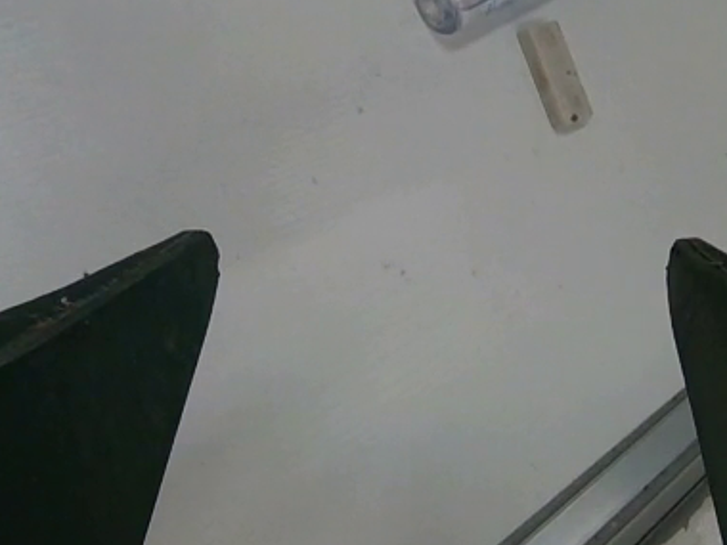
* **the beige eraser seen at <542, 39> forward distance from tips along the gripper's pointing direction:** 8.2 inches.
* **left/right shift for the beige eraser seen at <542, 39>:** 1.7 inches to the right.
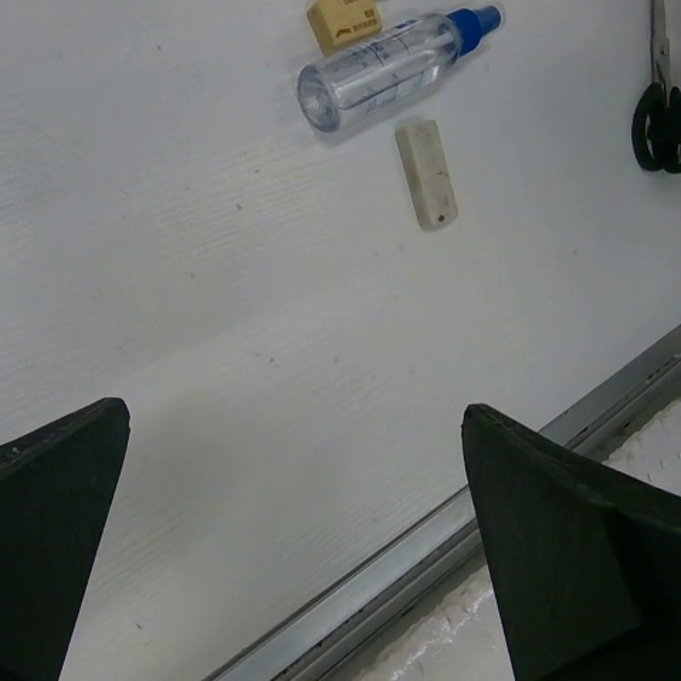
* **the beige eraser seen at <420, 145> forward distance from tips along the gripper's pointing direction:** 7.3 inches.
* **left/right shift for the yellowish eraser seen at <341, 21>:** 0.7 inches to the right.
